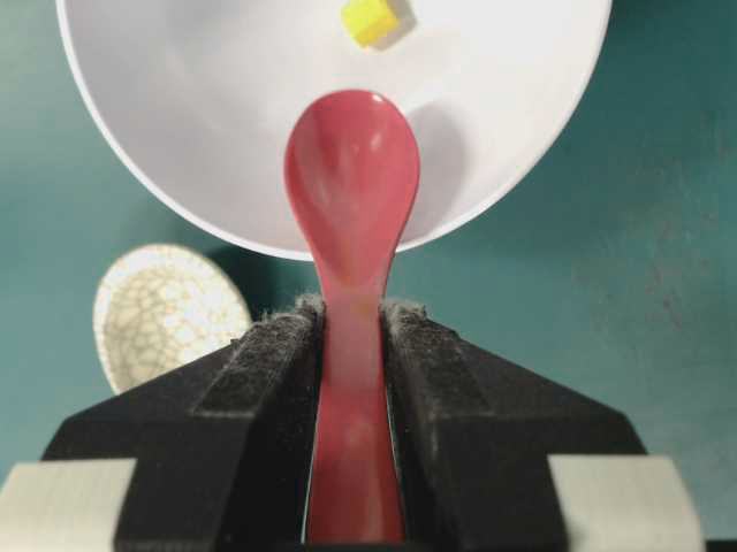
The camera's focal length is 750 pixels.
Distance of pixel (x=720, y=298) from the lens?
253 mm or so.
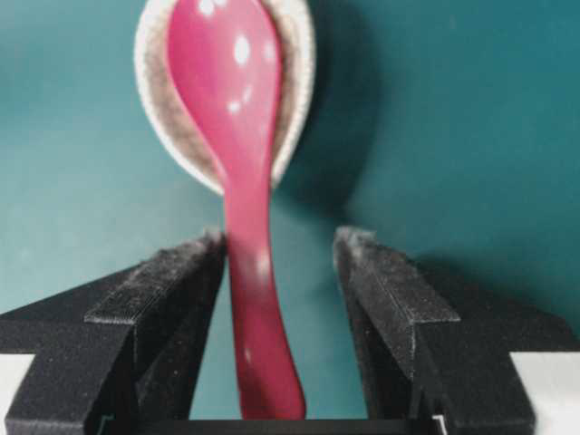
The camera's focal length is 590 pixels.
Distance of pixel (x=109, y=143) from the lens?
236 mm or so.
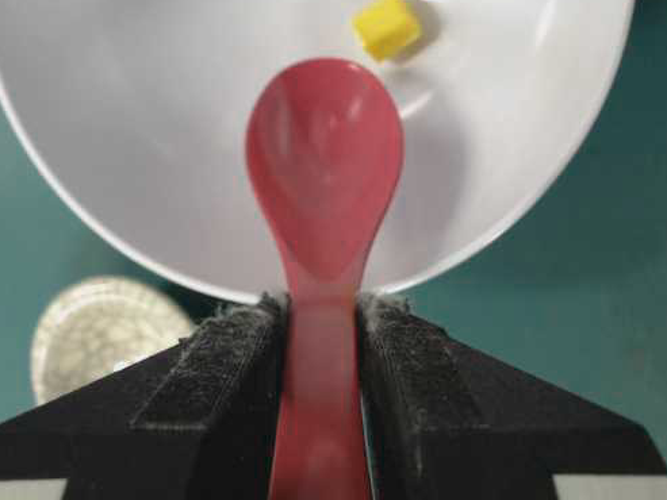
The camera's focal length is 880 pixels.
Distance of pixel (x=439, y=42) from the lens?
229 mm or so.
